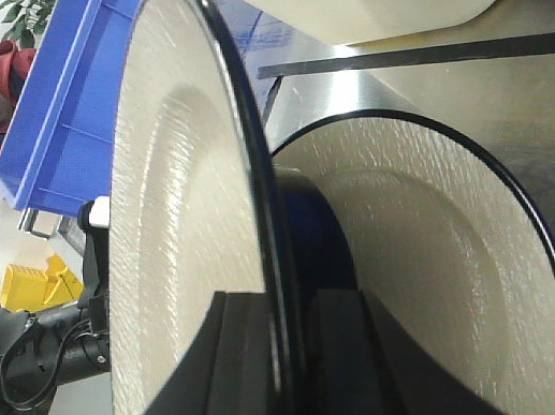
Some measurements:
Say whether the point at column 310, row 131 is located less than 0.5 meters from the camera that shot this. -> yes
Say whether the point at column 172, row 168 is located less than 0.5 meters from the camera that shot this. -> yes
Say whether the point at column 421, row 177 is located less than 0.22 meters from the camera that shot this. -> no
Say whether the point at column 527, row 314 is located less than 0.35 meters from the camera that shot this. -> yes
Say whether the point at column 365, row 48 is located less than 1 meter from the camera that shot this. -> yes
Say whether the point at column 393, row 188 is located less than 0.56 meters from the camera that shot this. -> yes
